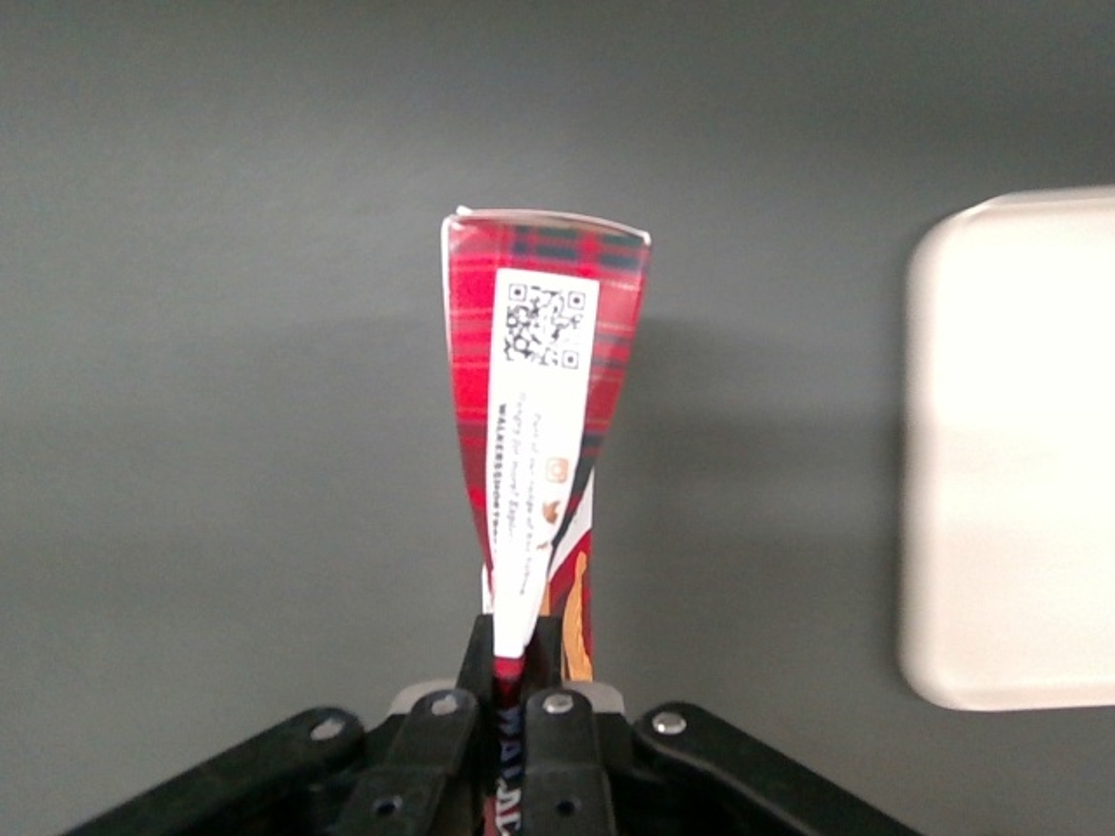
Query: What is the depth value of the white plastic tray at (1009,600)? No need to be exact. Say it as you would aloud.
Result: fourteen inches
